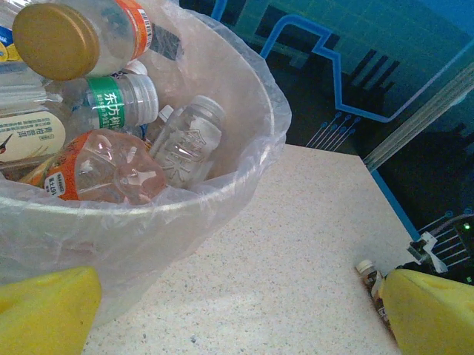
Question: If the next step is grabbing the white cap at column 144, row 86, which way, left or right in the camera image, should the gripper head?
a. right
b. left
Answer: b.

Question: Which sideways direction, left or right, would not bring the gripper nearer to the white cap at column 144, row 86 as the camera sees it?
a. left
b. right
Answer: b.

